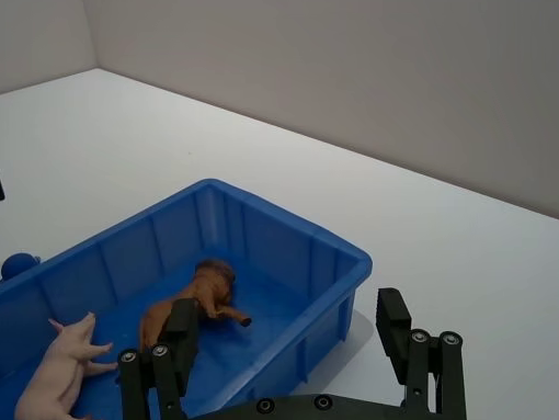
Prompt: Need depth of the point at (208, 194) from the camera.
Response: approx. 39.6 cm

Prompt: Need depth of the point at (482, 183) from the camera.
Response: approx. 51.0 cm

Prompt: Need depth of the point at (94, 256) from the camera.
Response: approx. 32.7 cm

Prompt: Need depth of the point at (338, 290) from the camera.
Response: approx. 28.5 cm

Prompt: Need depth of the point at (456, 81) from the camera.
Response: approx. 47.3 cm

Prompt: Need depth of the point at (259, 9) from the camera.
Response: approx. 59.2 cm

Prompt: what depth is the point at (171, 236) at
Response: approx. 38.1 cm

